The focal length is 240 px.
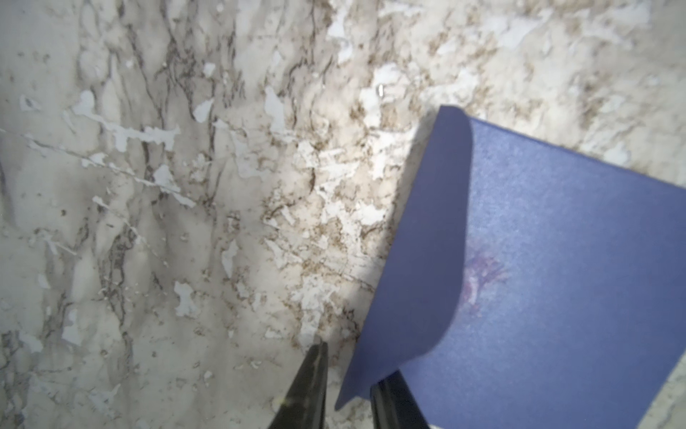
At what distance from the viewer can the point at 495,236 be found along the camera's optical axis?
82 millimetres

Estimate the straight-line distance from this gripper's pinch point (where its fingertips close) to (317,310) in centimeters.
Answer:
2.0

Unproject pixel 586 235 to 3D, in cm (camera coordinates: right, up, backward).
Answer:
(7.9, -0.5, -7.9)

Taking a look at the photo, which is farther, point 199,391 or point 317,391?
point 199,391

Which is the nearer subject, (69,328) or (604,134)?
(604,134)

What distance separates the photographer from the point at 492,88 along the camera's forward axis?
7.8cm

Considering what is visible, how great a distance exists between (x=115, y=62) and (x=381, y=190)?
0.108 meters

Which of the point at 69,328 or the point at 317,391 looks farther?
the point at 69,328

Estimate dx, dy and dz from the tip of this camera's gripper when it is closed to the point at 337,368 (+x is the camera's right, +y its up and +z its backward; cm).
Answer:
(-0.4, -0.7, -0.3)

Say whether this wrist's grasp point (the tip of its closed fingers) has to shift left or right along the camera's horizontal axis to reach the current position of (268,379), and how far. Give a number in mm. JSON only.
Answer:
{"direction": "left", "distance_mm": 34}

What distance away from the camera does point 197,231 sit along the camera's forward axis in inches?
3.79

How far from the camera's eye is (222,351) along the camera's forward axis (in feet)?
0.340

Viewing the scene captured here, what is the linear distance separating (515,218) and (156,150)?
0.133m

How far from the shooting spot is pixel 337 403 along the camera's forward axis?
93 millimetres

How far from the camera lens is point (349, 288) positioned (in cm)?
9.3

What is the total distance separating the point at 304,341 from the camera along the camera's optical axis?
0.323 ft

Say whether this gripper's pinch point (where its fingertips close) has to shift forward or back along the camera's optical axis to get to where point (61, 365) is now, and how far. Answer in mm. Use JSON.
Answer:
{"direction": "forward", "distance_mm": 19}

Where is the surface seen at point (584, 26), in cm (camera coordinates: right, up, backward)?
(7.2, 5.5, -7.2)

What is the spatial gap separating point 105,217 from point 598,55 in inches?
7.27

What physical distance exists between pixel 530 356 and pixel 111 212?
0.562 feet

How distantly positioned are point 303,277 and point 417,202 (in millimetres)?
50

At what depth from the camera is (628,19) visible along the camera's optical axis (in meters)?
0.071

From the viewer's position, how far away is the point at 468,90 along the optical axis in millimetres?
78

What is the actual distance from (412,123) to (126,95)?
107mm

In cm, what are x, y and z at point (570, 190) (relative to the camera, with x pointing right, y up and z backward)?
(7.2, 0.9, -7.8)
